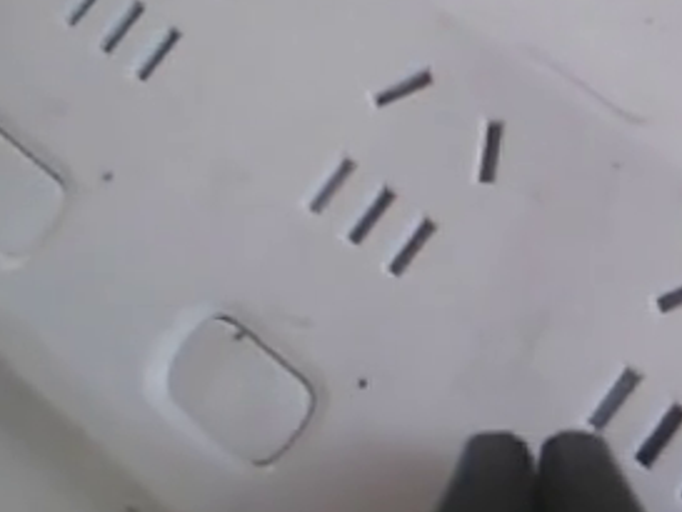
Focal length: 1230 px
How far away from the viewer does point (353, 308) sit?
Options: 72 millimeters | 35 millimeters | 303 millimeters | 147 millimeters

147 millimeters

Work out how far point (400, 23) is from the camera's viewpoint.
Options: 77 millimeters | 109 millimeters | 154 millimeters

154 millimeters

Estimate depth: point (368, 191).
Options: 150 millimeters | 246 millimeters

150 millimeters

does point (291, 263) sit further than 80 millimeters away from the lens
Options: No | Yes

Yes

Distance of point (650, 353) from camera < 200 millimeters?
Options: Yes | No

Yes

